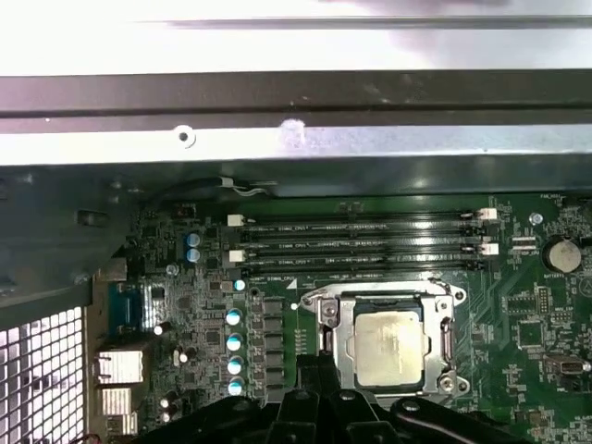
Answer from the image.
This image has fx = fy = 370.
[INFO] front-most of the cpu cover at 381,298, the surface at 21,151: The surface at 21,151.
